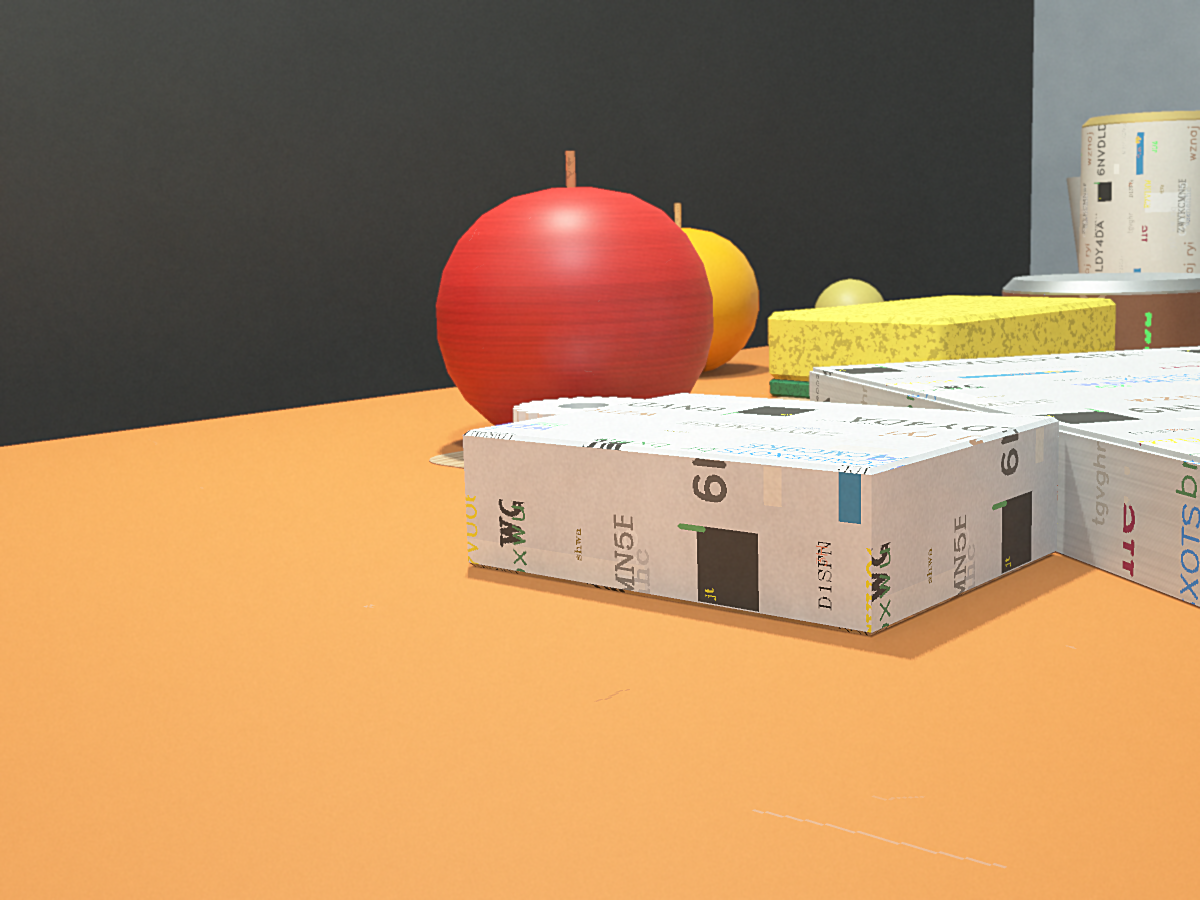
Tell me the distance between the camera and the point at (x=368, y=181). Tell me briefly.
That's 76.5 cm.
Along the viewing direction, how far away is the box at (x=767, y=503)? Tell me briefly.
23.3 cm, roughly.
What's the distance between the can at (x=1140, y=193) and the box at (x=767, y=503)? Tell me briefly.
The distance is about 60.4 cm.
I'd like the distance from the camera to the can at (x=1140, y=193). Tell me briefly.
76.4 cm, roughly.
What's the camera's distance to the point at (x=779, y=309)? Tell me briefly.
It's about 102.8 cm away.
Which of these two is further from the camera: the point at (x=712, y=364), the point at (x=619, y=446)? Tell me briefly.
That would be the point at (x=712, y=364).
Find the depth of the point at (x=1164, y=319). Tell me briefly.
About 55.9 cm.
